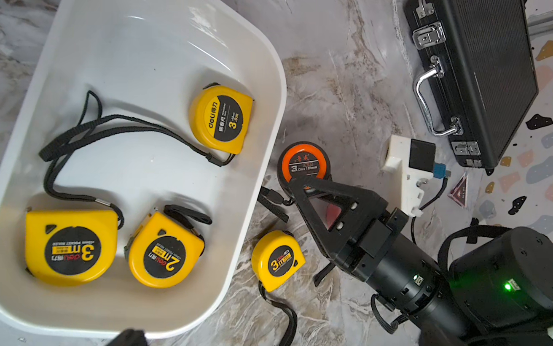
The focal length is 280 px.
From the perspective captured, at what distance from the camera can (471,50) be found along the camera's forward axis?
398mm

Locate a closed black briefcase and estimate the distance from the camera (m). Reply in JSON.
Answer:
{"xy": [475, 49], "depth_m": 0.403}

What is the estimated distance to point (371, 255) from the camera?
229mm

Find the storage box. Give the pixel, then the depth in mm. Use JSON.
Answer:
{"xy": [271, 61], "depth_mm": 251}

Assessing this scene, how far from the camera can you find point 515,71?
469mm

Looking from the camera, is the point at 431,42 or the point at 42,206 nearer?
the point at 42,206

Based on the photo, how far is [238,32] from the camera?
9.52 inches

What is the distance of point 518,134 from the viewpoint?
1.963ft

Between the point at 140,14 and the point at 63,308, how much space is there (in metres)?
0.226

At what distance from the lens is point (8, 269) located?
0.190m

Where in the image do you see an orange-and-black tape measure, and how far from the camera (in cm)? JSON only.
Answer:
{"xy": [303, 163], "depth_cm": 30.7}

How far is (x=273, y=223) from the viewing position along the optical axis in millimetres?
339

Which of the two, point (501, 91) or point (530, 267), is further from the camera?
point (501, 91)

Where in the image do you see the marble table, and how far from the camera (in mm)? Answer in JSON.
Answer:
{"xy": [322, 26], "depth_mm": 347}

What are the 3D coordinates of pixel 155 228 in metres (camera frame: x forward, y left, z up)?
(0.249, 0.104, -0.046)

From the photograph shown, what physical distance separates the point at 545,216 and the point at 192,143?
658mm

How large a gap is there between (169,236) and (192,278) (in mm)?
45

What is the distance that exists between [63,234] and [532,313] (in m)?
0.331

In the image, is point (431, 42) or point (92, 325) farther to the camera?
point (431, 42)

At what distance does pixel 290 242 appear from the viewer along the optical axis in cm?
32.0

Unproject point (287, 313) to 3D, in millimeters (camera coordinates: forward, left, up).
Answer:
(354, -15, -167)
